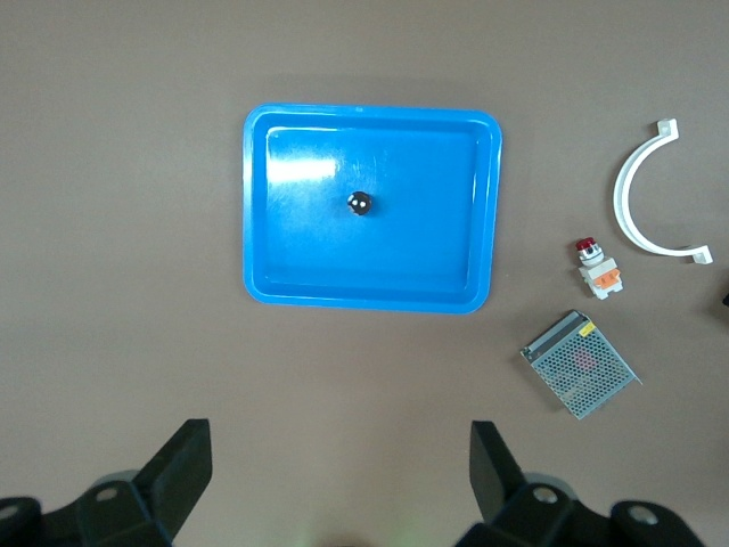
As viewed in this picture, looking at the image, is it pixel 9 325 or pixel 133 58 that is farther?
pixel 9 325

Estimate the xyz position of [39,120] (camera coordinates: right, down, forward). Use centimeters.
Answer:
(-45.3, -21.8, 60.3)

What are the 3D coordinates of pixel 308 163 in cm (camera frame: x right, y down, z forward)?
(-8.1, -15.6, 59.8)

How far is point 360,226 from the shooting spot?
2.001ft

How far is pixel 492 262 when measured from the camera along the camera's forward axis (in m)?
0.613

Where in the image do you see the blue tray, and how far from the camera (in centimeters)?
[259, 205], 59.7 centimeters

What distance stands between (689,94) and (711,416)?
0.454 metres

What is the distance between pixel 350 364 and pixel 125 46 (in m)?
0.530

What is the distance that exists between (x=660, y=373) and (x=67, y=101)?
0.913m

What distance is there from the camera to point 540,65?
1.865ft

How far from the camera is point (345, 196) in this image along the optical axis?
1.982 ft

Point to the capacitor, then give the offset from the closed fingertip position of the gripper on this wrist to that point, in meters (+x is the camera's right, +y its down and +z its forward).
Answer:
(361,204), offset (0.002, -0.155, 0.390)

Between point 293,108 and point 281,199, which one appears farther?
point 281,199

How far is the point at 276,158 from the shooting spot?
59.8cm

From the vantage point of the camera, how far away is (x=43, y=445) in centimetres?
68.4

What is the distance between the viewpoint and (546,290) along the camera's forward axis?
2.024 ft

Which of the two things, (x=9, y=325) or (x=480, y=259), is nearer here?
(x=480, y=259)

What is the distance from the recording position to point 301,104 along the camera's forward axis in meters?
0.562

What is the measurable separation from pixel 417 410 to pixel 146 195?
1.627 feet
